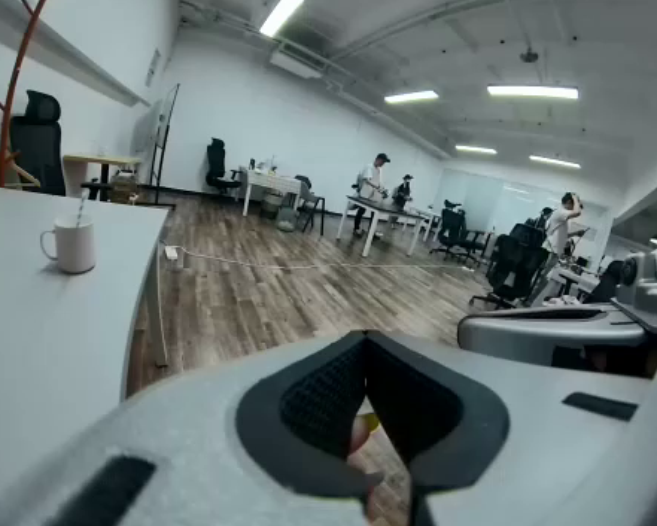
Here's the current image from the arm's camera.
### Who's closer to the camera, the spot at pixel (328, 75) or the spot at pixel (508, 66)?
spot at pixel (508, 66)

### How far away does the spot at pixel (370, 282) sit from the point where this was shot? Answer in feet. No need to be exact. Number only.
8

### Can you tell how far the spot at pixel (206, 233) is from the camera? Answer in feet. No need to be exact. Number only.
8

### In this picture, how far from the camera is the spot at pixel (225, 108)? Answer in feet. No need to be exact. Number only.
11

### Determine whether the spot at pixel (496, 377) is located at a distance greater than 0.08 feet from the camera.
yes

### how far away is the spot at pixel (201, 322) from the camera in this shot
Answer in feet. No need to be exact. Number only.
4

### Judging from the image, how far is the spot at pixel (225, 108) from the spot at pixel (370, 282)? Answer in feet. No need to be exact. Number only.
13

